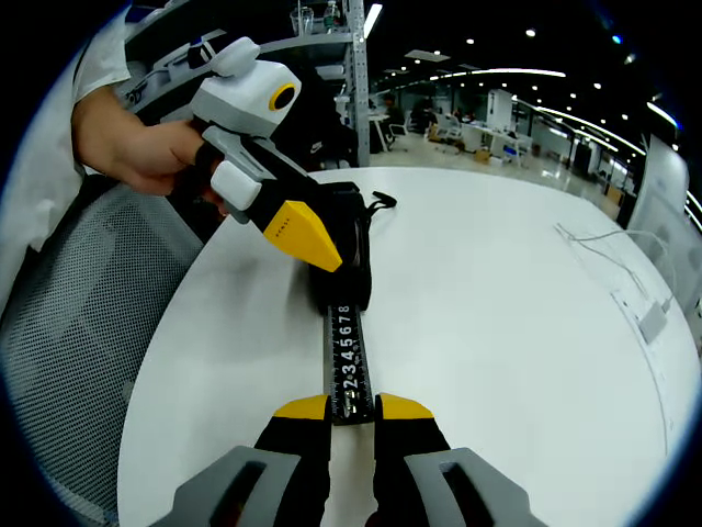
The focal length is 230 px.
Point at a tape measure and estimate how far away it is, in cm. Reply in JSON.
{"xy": [349, 379], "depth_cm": 12.0}
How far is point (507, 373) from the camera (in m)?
0.129
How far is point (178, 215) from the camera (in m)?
0.264
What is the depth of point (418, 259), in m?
0.232
